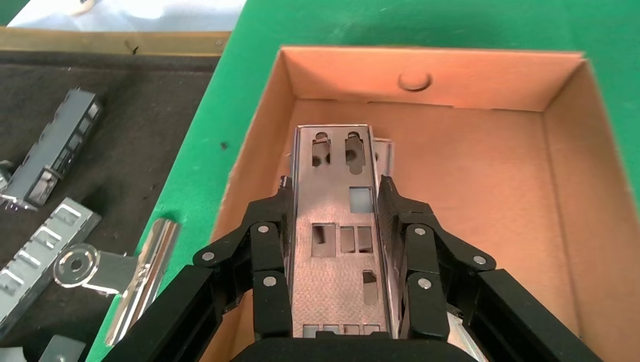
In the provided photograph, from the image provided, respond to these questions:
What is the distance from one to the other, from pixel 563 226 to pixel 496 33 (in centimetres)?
18.0

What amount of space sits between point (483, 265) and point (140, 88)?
16.14 inches

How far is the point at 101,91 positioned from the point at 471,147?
16.11 inches

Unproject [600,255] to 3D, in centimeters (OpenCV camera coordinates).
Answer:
(15.8, 4.0, 18.4)

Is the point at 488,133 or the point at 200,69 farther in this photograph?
the point at 200,69

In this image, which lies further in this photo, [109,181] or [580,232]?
[109,181]

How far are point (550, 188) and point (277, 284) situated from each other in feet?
0.722

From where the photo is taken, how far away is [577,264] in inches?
7.79

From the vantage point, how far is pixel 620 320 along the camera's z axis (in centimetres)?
16.7

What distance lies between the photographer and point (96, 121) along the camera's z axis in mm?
367

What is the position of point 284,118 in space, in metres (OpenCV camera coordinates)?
(-0.029, -0.054, 0.265)

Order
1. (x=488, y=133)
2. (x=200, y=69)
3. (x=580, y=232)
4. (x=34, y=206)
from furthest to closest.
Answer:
(x=200, y=69), (x=34, y=206), (x=488, y=133), (x=580, y=232)

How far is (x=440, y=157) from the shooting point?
0.808ft

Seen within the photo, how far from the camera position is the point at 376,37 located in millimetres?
300

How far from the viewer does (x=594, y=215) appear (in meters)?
0.192

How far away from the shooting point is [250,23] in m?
0.325

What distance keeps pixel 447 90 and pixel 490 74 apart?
3.1cm

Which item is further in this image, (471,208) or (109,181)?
(109,181)

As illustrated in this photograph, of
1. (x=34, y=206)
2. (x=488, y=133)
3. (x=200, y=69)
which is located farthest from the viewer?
(x=200, y=69)

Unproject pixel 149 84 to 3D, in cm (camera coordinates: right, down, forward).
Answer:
(-20.4, -12.0, 38.7)

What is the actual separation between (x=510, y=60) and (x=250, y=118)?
193mm

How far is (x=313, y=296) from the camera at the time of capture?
14.5 cm

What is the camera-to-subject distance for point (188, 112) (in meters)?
0.362
